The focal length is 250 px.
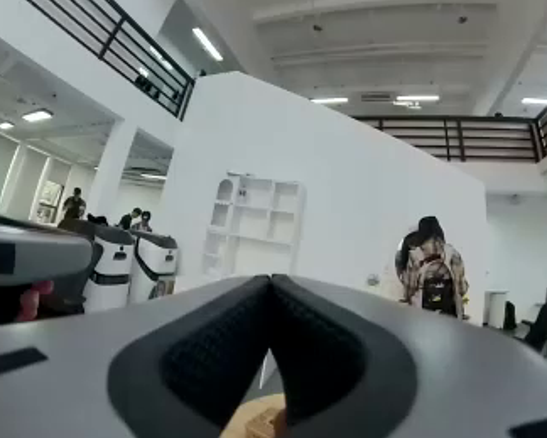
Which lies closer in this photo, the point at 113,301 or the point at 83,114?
the point at 113,301

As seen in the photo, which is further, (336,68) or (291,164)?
(336,68)

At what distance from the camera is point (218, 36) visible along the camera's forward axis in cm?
422.9

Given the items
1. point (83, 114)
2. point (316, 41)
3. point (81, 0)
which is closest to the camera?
point (81, 0)

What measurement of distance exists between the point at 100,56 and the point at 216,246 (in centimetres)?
266.7

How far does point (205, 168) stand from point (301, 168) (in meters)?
1.285

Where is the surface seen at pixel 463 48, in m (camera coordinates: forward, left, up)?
(4.076, -4.391, 3.592)

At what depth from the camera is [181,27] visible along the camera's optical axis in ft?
14.887

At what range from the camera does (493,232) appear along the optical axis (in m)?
4.189

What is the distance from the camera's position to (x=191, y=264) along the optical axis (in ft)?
10.041

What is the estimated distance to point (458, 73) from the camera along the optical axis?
4.921 meters

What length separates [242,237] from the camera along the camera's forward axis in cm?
282.1

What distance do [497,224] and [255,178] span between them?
4.857 meters

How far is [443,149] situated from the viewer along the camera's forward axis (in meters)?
3.613

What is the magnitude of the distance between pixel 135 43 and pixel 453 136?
16.913 ft

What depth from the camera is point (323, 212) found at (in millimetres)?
2610

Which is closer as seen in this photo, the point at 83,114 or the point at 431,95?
the point at 83,114

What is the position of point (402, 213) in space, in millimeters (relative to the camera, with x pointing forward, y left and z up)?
(2338, -1242, 9)

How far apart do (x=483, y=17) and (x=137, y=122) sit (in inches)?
266.32

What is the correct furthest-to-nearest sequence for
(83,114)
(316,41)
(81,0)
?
(316,41) > (83,114) > (81,0)

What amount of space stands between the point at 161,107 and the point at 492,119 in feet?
17.611

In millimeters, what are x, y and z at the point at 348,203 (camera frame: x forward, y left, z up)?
(2530, -756, 137)

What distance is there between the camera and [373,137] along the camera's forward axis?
2499 mm
